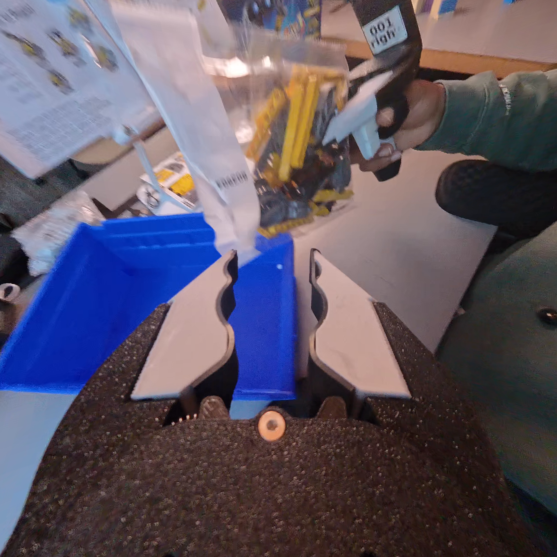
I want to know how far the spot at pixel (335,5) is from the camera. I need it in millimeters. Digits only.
723
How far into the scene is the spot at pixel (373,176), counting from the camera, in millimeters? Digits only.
437
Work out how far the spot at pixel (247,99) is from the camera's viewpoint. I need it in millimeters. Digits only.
178
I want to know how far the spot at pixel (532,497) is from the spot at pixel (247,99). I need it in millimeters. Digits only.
359
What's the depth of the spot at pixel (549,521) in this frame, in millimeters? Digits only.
179
